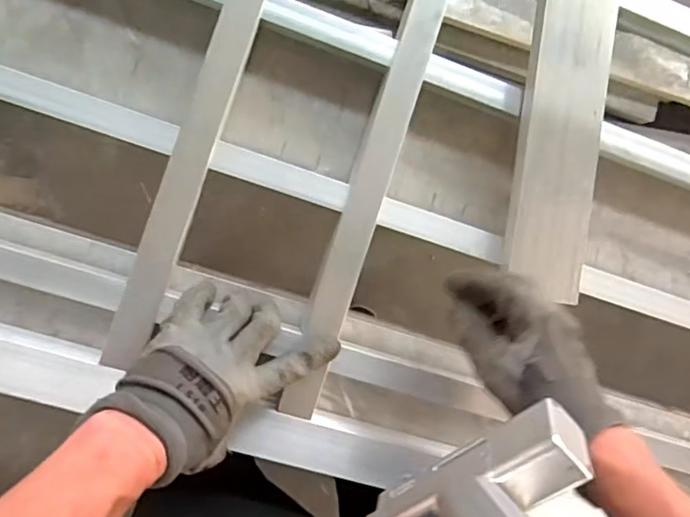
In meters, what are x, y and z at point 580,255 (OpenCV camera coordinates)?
(0.214, -0.003, 0.524)

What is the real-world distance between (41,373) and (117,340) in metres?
0.060

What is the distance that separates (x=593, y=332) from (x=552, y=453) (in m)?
1.268

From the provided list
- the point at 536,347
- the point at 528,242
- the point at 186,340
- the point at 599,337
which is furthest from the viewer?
the point at 599,337

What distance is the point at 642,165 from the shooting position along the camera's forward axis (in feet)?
1.821

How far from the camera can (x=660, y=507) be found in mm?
350

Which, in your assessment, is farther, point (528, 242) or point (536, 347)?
point (528, 242)

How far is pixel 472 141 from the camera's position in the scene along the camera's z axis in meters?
0.565

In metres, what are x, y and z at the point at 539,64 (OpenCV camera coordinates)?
(0.174, -0.174, 0.503)

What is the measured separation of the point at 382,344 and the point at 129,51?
1.150ft

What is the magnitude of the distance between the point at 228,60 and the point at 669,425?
56.7 cm

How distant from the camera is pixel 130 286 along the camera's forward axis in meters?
0.489

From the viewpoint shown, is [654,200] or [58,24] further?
[654,200]

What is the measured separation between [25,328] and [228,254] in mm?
720

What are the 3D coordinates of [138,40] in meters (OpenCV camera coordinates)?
(-0.180, -0.191, 0.504)

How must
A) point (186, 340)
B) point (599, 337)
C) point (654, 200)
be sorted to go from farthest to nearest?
1. point (599, 337)
2. point (654, 200)
3. point (186, 340)

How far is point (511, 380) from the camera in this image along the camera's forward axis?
408mm

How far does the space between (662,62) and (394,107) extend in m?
0.974

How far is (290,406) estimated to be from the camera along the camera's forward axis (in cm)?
52.2

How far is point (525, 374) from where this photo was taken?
0.401m

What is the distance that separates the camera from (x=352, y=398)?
0.568 meters

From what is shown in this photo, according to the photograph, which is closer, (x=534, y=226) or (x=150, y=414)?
(x=150, y=414)

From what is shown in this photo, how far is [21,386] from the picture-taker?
48.0 centimetres
